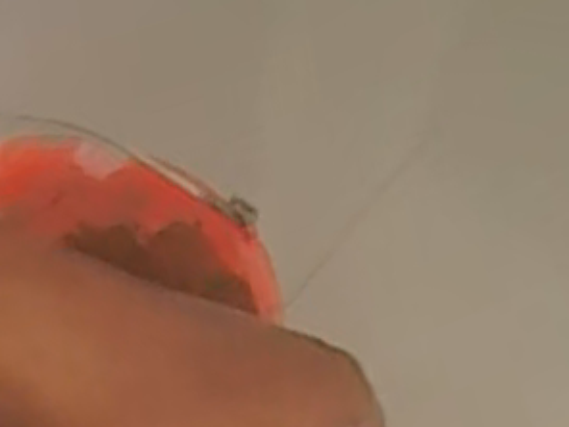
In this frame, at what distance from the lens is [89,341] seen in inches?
11.13

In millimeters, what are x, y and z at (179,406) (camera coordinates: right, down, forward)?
(-25, 46, 291)

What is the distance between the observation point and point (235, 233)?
0.62 metres

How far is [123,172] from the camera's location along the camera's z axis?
65.0 centimetres

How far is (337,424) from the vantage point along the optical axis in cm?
31.4

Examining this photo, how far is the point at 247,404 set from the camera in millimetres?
296

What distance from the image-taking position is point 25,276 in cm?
27.4

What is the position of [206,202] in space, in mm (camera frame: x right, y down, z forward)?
(-40, -5, 621)

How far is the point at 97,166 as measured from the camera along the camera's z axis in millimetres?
652

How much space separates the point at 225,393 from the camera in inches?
11.64

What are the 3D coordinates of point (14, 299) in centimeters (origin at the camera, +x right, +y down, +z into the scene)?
(-6.1, 2.0, 27.1)

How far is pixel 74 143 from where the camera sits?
64.7 centimetres
